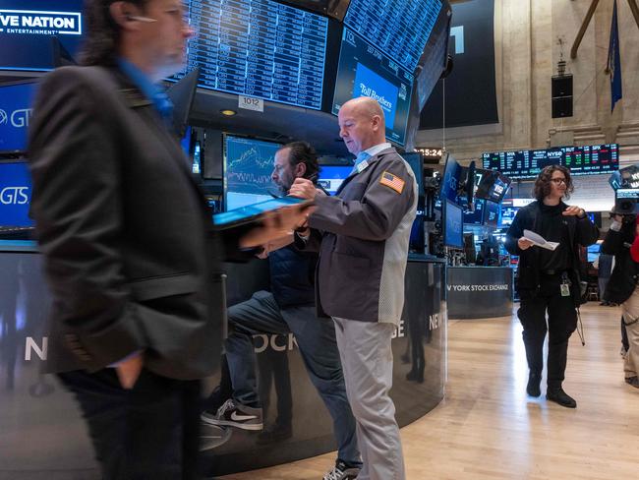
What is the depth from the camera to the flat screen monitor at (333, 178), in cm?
480.9
